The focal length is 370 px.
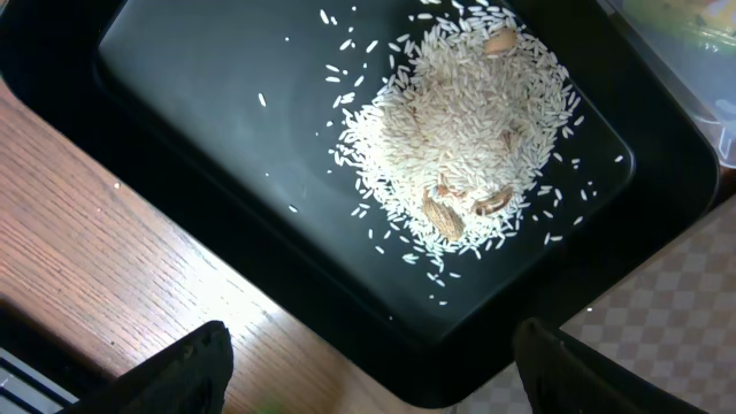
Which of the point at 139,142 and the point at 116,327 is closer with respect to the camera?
the point at 139,142

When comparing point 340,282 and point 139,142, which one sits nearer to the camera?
point 139,142

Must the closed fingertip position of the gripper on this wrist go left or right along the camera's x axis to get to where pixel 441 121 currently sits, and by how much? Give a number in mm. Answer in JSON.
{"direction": "right", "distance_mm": 35}

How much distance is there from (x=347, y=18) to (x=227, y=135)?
0.278ft

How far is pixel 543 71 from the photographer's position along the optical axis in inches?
7.19

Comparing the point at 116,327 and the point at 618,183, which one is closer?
the point at 618,183

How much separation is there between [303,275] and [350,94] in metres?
0.10

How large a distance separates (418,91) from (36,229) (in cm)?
23.3

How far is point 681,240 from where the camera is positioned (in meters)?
0.21

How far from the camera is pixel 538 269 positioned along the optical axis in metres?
0.21

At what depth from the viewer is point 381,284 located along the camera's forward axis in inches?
8.72

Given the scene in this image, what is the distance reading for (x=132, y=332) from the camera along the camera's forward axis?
9.38 inches

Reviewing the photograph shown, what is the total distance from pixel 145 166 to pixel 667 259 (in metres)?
0.29

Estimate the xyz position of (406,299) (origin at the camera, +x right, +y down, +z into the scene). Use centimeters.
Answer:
(2.1, 5.5, 22.4)

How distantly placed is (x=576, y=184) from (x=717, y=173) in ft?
0.18

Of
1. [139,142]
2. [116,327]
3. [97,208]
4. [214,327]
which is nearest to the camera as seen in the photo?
[214,327]

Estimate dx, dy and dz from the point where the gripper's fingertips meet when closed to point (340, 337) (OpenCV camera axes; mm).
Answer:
(-15, 34, 100)

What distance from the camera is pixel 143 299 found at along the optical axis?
231 mm

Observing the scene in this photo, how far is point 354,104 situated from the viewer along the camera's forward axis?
19.0cm

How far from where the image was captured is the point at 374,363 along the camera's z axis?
0.20 meters

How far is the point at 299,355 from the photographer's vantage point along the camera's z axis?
0.798 ft

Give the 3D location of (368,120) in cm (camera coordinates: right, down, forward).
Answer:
(-0.1, -4.5, 19.1)

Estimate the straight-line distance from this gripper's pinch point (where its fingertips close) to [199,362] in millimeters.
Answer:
39

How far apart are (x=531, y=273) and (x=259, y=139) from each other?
169 mm

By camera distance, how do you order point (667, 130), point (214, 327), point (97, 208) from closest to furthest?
point (214, 327), point (667, 130), point (97, 208)

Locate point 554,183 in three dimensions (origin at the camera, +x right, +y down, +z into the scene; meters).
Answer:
(0.099, -0.013, 0.201)

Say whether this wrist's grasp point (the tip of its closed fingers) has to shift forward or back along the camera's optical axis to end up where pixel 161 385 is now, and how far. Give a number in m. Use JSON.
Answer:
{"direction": "back", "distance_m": 0.026}
